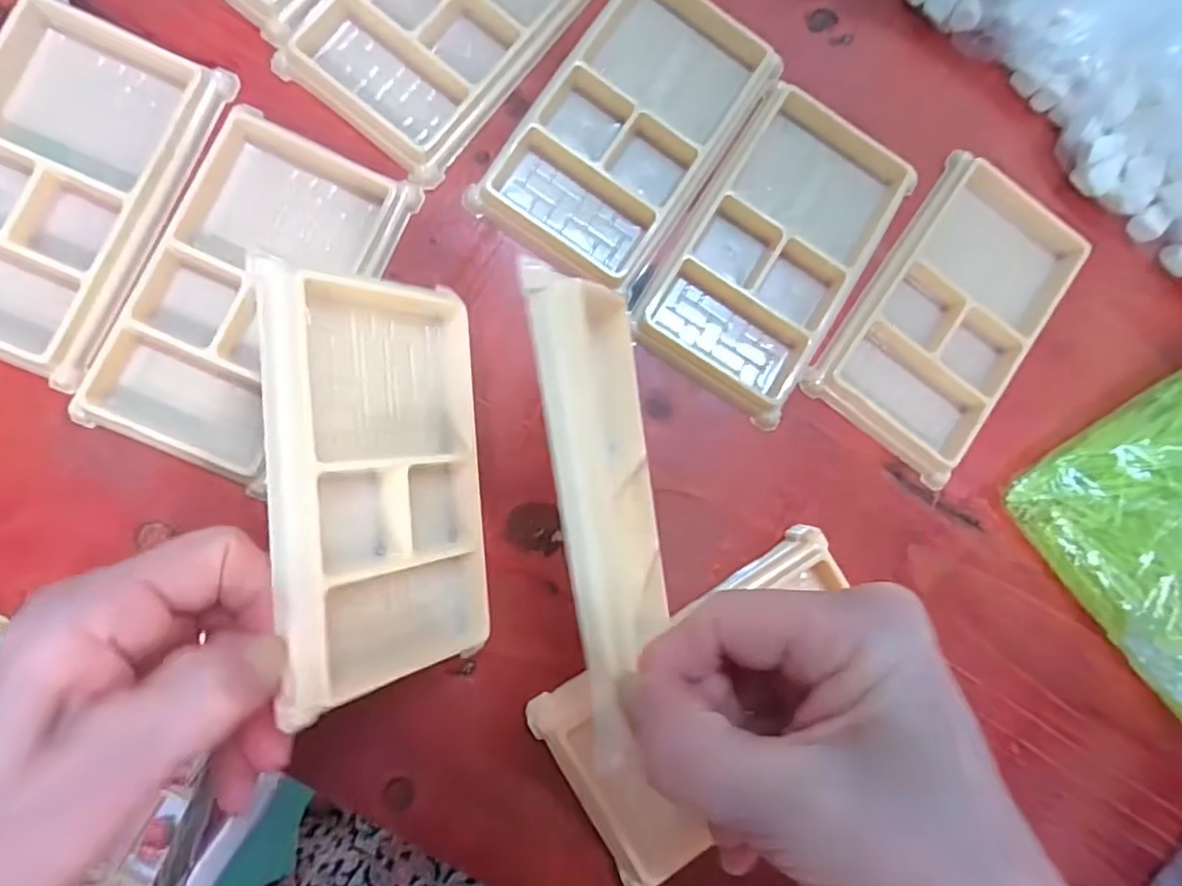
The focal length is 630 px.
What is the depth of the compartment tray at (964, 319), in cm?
28.2
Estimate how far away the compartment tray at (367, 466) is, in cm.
21.2
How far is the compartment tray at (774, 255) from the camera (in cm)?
27.3
